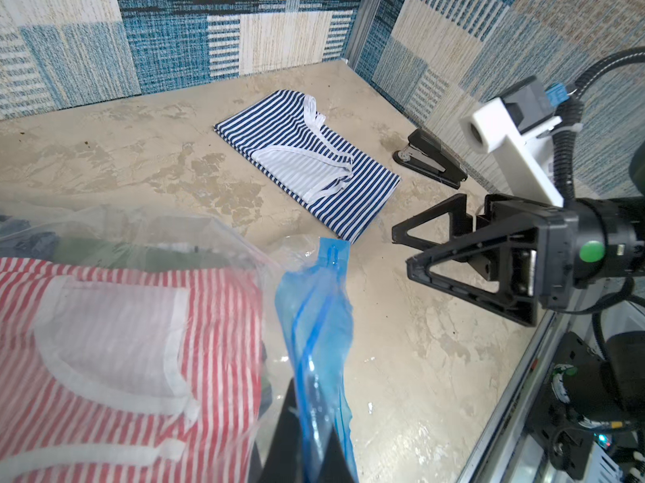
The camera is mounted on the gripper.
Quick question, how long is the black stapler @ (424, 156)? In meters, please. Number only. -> 0.128
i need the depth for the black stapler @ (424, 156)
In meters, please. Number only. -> 0.553
